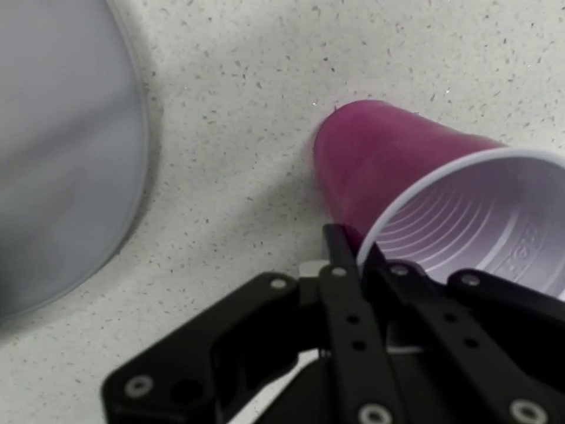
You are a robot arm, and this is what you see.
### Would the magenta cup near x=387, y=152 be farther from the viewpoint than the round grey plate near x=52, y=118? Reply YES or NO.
NO

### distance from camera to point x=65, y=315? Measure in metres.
Around 0.282 m

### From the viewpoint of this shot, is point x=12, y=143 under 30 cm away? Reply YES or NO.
YES

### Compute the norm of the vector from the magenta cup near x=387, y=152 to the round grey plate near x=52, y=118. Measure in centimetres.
Around 16.5 cm

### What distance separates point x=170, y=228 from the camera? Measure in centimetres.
Around 26.1 cm

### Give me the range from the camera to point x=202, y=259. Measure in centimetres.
Around 27.7 cm

